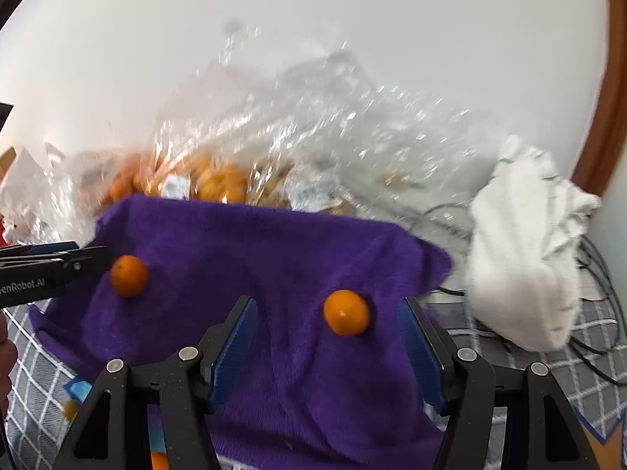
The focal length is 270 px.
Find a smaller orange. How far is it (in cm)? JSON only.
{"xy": [346, 312], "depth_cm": 18.4}
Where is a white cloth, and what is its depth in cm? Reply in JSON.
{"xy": [525, 267], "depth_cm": 16.6}
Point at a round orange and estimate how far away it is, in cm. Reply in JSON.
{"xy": [127, 276], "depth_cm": 19.2}
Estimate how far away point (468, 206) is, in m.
0.295
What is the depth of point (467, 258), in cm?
24.9
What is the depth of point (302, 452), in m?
0.123
